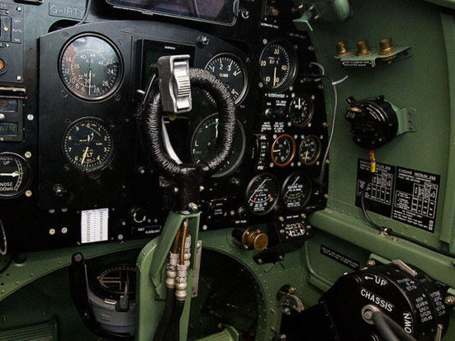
[INFO] length estimate for the spade grip control yoke seen at (175, 105): 20 centimeters
[INFO] width of the spade grip control yoke seen at (175, 105) in scene: 12 centimeters
[INFO] dist the black instrument panel seen at (69, 101) to the black placard seen at (400, 193): 55 centimeters
